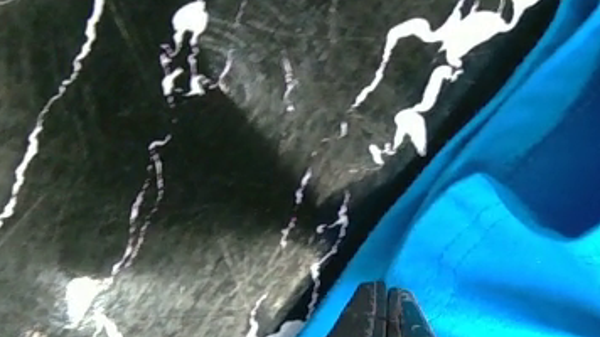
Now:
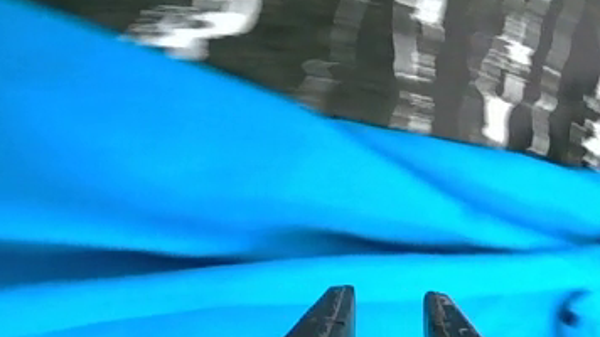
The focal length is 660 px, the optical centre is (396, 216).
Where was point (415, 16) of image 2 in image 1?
out of view
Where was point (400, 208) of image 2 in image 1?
out of view
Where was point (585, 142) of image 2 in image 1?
out of view
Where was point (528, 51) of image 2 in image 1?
out of view
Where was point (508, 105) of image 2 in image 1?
out of view
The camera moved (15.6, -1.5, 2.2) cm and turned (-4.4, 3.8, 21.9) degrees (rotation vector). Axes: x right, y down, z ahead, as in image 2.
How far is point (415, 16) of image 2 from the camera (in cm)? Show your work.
Same point in image 1: out of view, so can't triangulate
Depth by eye ≈ 27.1 cm
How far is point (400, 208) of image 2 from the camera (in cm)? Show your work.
Same point in image 1: out of view, so can't triangulate
Depth by eye ≈ 26.5 cm
